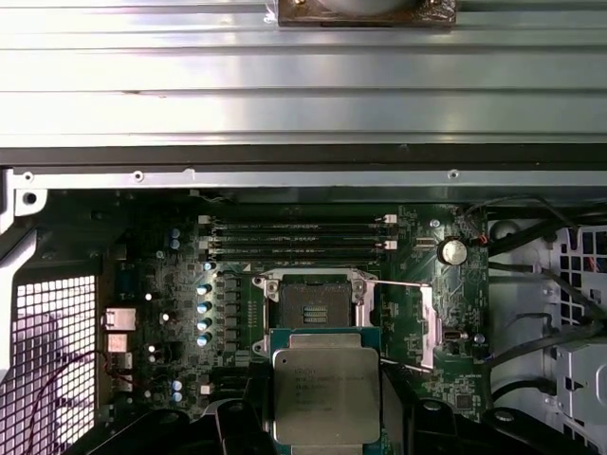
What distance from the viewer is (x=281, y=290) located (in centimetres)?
30.8

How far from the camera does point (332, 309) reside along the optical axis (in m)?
0.306

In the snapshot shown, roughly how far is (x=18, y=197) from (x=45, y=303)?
8.6cm

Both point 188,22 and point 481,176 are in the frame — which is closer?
point 481,176

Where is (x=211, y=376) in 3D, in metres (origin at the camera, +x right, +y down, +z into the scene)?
(-0.074, 0.116, 0.301)

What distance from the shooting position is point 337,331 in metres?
0.164

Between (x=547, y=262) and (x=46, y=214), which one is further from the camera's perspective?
(x=547, y=262)

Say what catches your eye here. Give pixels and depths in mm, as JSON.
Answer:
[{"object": "cpu cover", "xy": [428, 328], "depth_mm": 257}]

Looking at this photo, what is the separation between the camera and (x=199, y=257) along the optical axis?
301 mm

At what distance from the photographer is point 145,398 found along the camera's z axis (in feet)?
1.003

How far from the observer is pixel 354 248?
0.309 metres

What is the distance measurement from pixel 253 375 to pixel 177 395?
0.197 metres

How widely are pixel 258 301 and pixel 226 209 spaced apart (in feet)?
0.265

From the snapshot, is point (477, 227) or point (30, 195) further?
point (477, 227)

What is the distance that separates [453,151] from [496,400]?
9.65 inches

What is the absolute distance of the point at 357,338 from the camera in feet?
0.519

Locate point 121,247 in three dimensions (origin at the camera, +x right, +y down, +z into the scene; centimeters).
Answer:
(-14.1, 1.2, 28.9)

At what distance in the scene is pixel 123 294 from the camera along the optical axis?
304 mm
